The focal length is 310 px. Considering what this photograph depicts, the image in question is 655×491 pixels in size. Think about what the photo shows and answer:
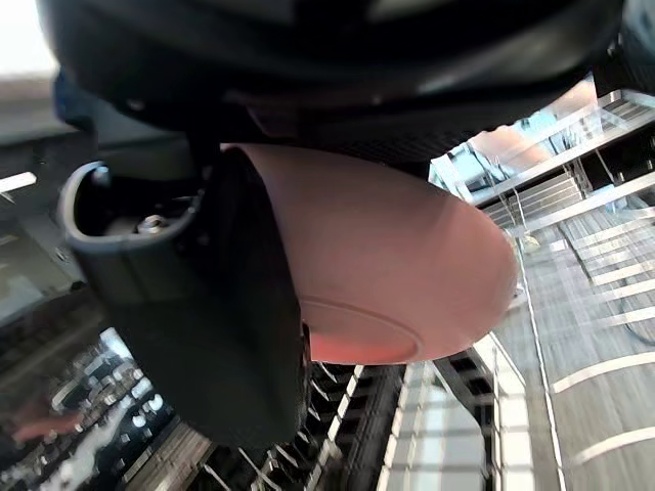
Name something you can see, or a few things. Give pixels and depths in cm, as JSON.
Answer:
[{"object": "salmon-pink plastic cup", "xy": [408, 276], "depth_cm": 8.5}]

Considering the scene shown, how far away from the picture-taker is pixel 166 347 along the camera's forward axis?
0.055 metres

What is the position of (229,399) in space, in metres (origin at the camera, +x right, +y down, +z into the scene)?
(-0.021, 0.031, 0.065)

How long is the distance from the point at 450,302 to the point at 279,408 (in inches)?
2.21

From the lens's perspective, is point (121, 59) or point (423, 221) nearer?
point (121, 59)

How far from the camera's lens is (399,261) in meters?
0.083

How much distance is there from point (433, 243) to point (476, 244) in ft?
0.051

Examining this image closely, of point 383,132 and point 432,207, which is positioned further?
point 432,207

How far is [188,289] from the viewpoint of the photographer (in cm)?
4.9

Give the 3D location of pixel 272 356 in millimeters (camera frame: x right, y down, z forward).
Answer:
(-12, 22, 63)

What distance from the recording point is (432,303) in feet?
0.299

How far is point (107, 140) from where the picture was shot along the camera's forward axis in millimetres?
49

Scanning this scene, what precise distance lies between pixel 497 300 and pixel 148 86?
103 millimetres

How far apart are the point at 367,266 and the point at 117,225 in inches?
2.16

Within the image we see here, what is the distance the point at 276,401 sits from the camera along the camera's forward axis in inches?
2.72

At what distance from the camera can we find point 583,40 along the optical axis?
1.74 inches

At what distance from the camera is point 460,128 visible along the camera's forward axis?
60mm
